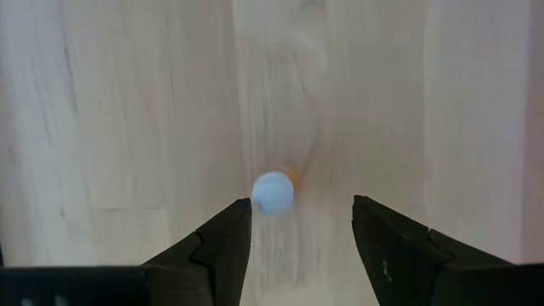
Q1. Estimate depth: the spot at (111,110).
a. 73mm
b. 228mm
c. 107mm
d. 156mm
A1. d

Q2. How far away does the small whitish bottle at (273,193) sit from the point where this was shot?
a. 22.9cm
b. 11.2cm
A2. b

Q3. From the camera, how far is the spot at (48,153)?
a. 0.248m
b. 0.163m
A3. b

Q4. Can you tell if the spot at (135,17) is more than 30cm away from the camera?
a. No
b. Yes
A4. a

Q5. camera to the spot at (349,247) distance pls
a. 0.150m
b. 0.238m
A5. a

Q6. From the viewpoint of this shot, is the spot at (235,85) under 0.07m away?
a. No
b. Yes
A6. a

